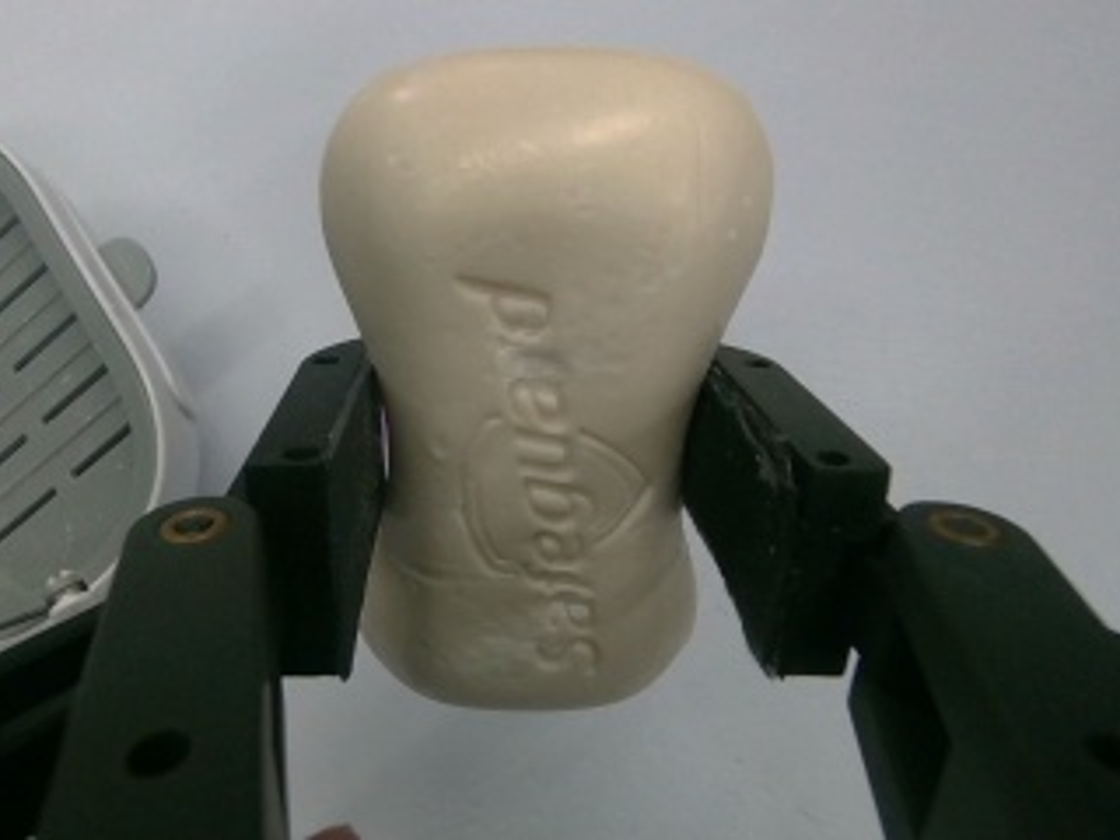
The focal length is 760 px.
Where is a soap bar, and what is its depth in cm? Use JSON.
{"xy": [544, 176], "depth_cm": 8.1}
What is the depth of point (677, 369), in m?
0.093
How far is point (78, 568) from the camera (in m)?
0.175
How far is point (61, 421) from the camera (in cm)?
18.8
